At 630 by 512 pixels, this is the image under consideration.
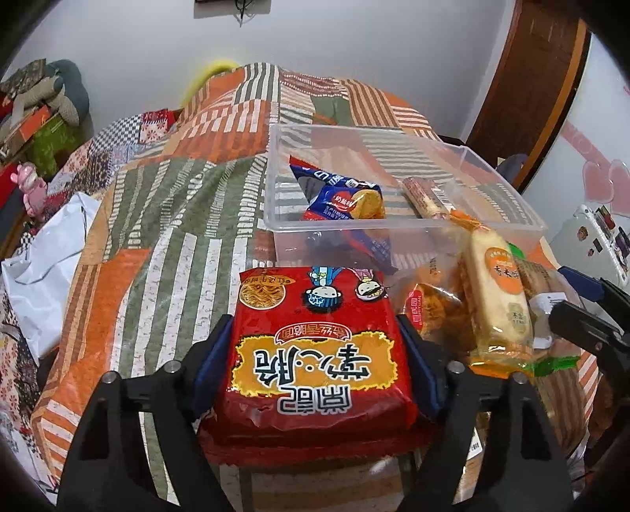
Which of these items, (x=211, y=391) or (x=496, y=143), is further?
(x=496, y=143)

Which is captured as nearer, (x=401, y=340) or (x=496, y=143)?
(x=401, y=340)

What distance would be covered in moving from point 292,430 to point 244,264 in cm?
14.8

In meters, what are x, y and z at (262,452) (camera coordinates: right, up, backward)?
(-0.019, -0.071, -0.063)

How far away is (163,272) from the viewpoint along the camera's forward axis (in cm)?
16.7

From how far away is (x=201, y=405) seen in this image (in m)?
0.062

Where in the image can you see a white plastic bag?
[43,256]

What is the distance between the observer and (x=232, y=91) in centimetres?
45.0

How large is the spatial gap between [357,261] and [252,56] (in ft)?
4.762

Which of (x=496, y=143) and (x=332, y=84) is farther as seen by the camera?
(x=496, y=143)

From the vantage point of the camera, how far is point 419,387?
70 millimetres

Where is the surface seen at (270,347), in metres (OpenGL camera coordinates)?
(-0.018, -0.037, -0.089)

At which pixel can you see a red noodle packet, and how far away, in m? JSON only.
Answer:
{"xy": [315, 347], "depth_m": 0.090}

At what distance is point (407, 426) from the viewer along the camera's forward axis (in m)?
0.067

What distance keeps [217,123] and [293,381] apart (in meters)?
0.454

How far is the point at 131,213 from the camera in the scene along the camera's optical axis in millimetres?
211

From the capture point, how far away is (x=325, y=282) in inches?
4.79

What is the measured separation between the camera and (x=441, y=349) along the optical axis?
8.2 centimetres

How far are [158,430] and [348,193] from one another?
166mm
